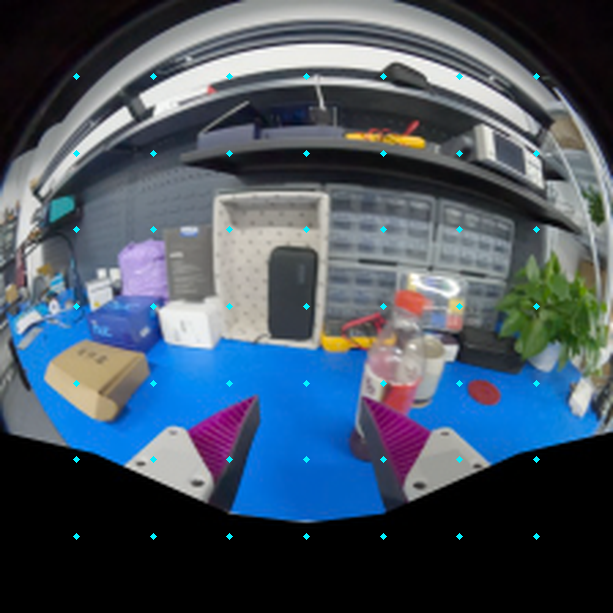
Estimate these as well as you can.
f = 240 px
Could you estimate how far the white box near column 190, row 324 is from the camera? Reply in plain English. Looking through the camera, the white box near column 190, row 324 is about 51.1 centimeters away.
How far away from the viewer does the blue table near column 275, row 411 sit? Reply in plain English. The camera sees the blue table near column 275, row 411 at a depth of 36.0 centimeters.
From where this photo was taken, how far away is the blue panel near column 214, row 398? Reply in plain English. The distance from the camera to the blue panel near column 214, row 398 is 37.6 centimeters.
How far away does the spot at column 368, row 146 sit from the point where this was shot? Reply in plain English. From where the picture was taken, the spot at column 368, row 146 is about 35.3 centimeters away.
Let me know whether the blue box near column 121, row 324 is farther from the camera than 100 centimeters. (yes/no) no
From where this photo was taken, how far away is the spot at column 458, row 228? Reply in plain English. In this image, the depth of the spot at column 458, row 228 is roughly 50.0 centimeters.
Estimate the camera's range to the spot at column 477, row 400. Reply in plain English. The scene depth at the spot at column 477, row 400 is 35.2 centimeters.
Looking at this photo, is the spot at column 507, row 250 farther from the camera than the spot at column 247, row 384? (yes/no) yes
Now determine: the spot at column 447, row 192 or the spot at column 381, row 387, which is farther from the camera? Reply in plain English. Looking at the spot at column 447, row 192 and the spot at column 381, row 387, the one further back is the spot at column 447, row 192.
